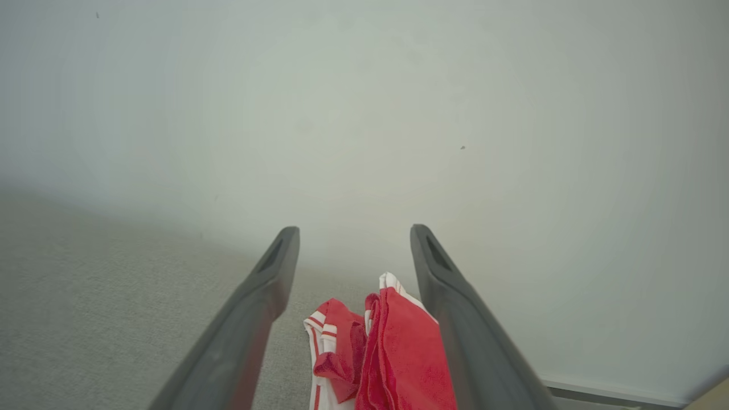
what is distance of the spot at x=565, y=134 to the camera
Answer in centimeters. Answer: 42.2cm.
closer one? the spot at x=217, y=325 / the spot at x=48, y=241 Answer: The spot at x=217, y=325.
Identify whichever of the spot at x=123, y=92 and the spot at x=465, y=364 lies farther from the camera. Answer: The spot at x=123, y=92.
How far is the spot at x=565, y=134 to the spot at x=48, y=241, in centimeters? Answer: 71.3cm.
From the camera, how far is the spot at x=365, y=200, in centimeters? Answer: 49.7cm.
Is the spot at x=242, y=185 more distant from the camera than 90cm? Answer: No.
